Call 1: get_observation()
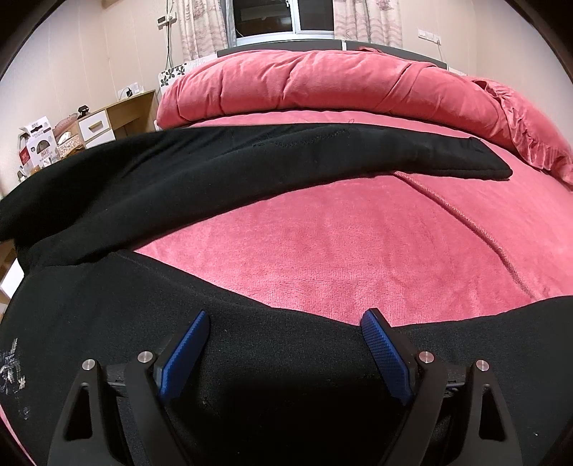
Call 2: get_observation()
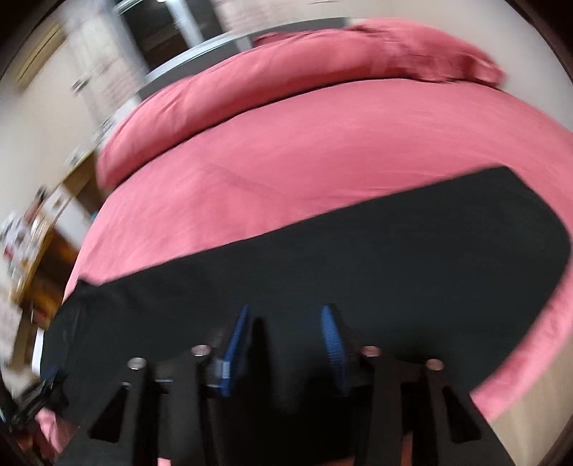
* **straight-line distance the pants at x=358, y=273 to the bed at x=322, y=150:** 8.1 inches.
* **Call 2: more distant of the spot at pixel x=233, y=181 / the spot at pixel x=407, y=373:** The spot at pixel x=233, y=181.
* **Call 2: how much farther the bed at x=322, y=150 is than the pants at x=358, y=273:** 5.8 inches.
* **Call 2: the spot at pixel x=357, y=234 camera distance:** 5.5 inches.
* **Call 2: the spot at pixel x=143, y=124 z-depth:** 20.1 inches.
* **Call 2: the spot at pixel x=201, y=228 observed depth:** 9.7 inches.
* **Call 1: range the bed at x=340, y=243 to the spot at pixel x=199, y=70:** 26.3 inches.
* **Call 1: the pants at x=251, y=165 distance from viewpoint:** 7.1 inches.
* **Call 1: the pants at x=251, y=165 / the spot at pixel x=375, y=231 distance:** 4.6 inches.
